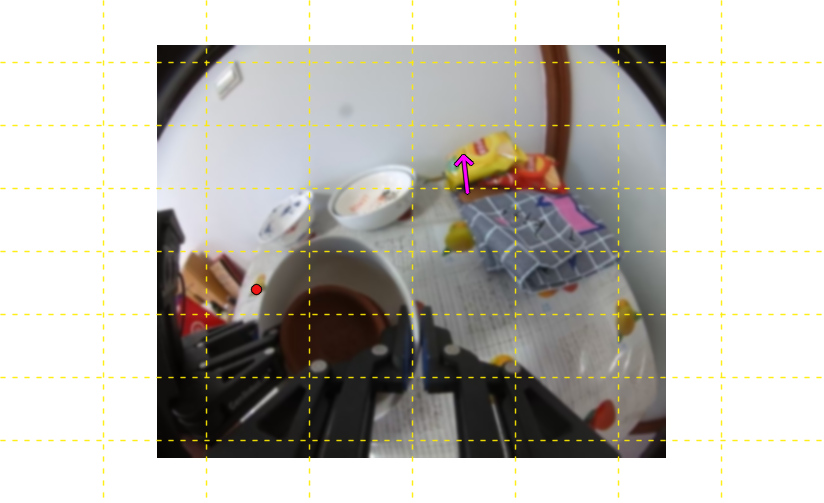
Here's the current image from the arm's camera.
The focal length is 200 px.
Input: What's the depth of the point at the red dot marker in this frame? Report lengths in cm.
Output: around 37.2 cm
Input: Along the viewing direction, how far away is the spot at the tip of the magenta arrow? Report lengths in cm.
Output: around 36.7 cm
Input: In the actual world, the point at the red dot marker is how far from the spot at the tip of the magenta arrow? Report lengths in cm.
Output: around 58.4 cm
